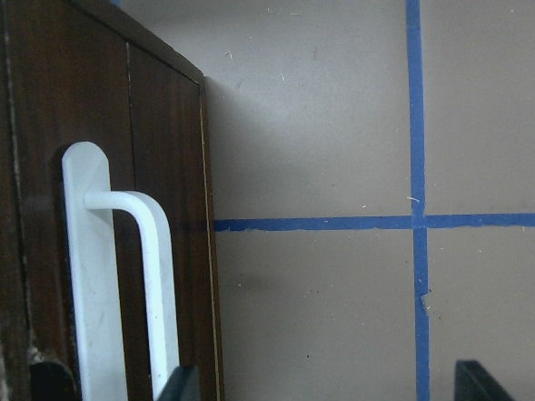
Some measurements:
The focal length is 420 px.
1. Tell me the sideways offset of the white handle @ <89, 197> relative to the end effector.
9.5 centimetres to the left, roughly.
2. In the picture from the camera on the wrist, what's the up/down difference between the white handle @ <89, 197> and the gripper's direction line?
I'd say 6.5 centimetres up.
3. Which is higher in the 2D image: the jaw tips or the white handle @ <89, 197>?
In the 2D image, the white handle @ <89, 197> appears higher than the jaw tips.
